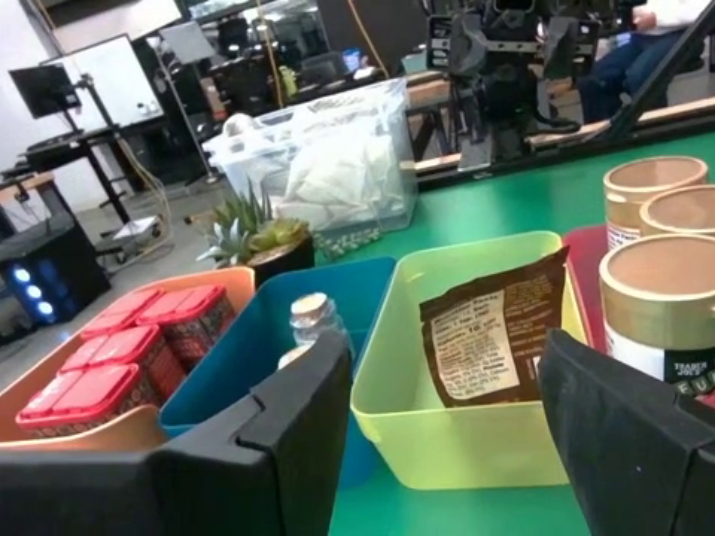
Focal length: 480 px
The depth of the packet @ x=496, y=341 exceeds that of the spot at x=644, y=404 by 20.2 cm.
Of the two, the spot at x=484, y=454 and the jars @ x=678, y=291, the farther is the spot at x=484, y=454.
The depth at the spot at x=569, y=57 is 51.4 cm.
The segment joining the spot at x=125, y=302 and the jars @ x=678, y=291 has a length of 45.4 cm.
Taking depth into account, the spot at x=569, y=57 and the packet @ x=496, y=341 are 40.0 cm apart.
Measured in 3D, the distance from the spot at x=551, y=298 to the spot at x=198, y=338 is 29.4 cm.
